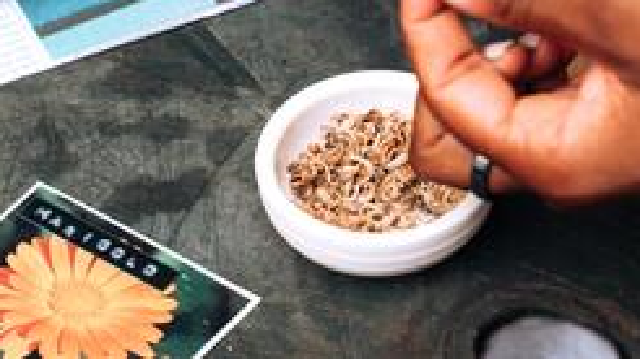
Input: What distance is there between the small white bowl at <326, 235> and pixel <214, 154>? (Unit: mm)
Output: 97
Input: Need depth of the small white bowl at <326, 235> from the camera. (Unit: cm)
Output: 101.1
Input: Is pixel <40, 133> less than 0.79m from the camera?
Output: no
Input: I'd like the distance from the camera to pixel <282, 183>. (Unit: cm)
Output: 103.5
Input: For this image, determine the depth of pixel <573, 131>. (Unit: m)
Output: 0.923
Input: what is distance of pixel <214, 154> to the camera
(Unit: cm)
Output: 109.5
